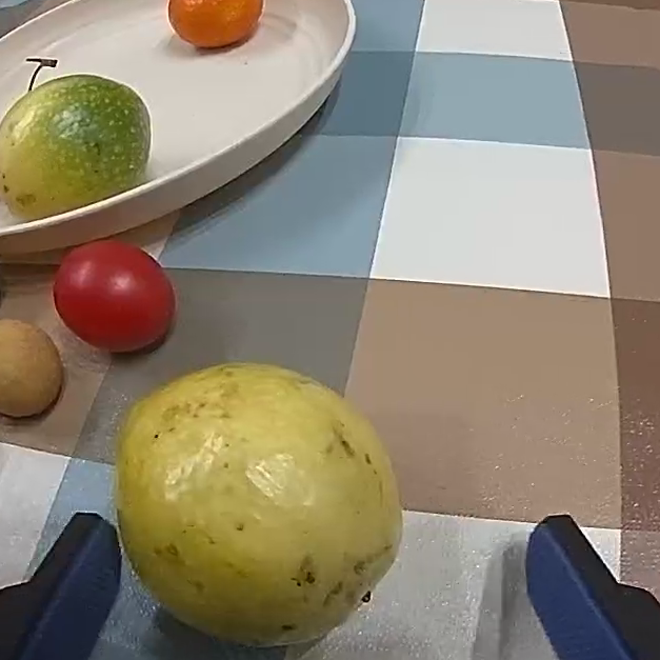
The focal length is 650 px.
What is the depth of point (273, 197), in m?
0.222
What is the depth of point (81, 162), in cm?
18.8
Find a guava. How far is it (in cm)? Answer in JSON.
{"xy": [257, 502], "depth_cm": 10.4}
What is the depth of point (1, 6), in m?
0.429
